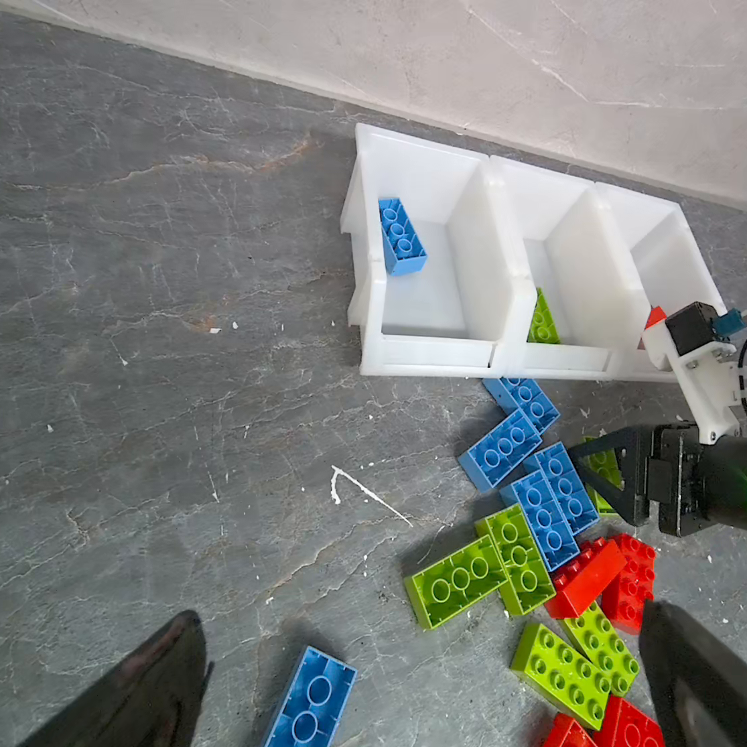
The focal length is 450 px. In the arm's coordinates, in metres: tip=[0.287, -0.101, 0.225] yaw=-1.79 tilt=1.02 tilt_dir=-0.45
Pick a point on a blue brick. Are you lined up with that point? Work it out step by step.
Blue brick: at (532, 492)
Going straight down, the gripper lands at: (307, 649)
Error right in the picture ≈ 0.159 m
Error up in the picture ≈ 0.097 m
Picture right, in the arm's axes = (cos(yaw), sin(yaw)) = (cos(-1.79), sin(-1.79)) = (-0.217, -0.976)
Picture up, in the arm's axes = (-sin(yaw), cos(yaw)) = (0.976, -0.217)
Move = error right × picture right + error up × picture up = 0.159 × (-0.217, -0.976) + 0.097 × (0.976, -0.217) = (0.060, -0.176) m
Goal = tip + move = (0.287, -0.101) + (0.060, -0.176) = (0.347, -0.277) m
Distance to move = √(0.060² + (-0.176)²) = 0.186 m
Lined up (within 0.02 m)? 0.186 ≥ 0.02, so no
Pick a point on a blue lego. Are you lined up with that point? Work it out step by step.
Blue lego: at (295, 746)
Going straight down, the gripper lands at: (307, 649)
Error right in the picture ≈ -0.001 m
Error up in the picture ≈ -0.041 m
Picture right, in the arm's axes = (cos(yaw), sin(yaw)) = (cos(-1.79), sin(-1.79)) = (-0.217, -0.976)
Picture up, in the arm's axes = (-sin(yaw), cos(yaw)) = (0.976, -0.217)
Move = error right × picture right + error up × picture up = -0.001 × (-0.217, -0.976) + (-0.041) × (0.976, -0.217) = (-0.040, 0.010) m
Goal = tip + move = (0.287, -0.101) + (-0.040, 0.010) = (0.247, -0.091) m
Distance to move = √((-0.040)² + 0.010²) = 0.041 m
Lined up (within 0.02 m)? 0.041 ≥ 0.02, so no
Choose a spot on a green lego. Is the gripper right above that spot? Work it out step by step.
Green lego: at (527, 590)
Going straight down, the gripper lands at: (307, 649)
Error right in the picture ≈ 0.148 m
Error up in the picture ≈ 0.032 m
Picture right, in the arm's axes = (cos(yaw), sin(yaw)) = (cos(-1.79), sin(-1.79)) = (-0.217, -0.976)
Picture up, in the arm's axes = (-sin(yaw), cos(yaw)) = (0.976, -0.217)
Move = error right × picture right + error up × picture up = 0.148 × (-0.217, -0.976) + 0.032 × (0.976, -0.217) = (-0.001, -0.151) m
Goal = tip + move = (0.287, -0.101) + (-0.001, -0.151) = (0.286, -0.252) m
Distance to move = √((-0.001)² + (-0.151)²) = 0.151 m
Lined up (within 0.02 m)? 0.151 ≥ 0.02, so no
